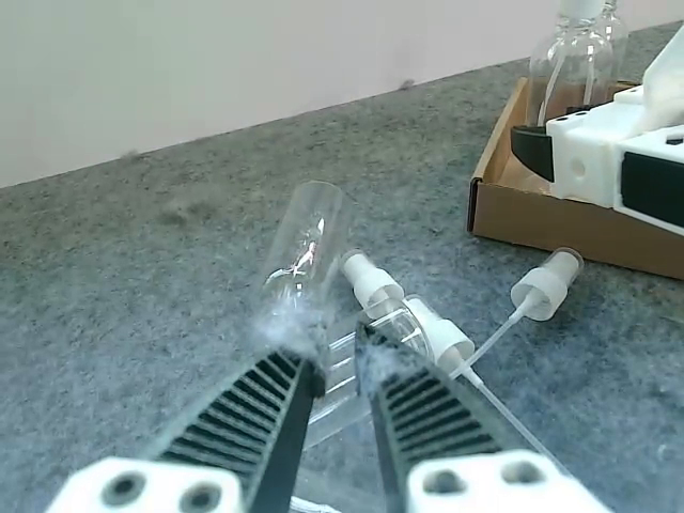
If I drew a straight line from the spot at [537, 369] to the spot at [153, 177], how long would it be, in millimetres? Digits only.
328
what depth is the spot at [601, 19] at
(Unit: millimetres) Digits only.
297
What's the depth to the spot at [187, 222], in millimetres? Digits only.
355
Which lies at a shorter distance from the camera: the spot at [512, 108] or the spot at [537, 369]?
spot at [537, 369]
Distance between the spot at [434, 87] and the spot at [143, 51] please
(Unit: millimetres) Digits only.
265
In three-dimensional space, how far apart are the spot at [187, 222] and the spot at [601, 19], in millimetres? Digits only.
304
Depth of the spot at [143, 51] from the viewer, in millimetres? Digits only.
396
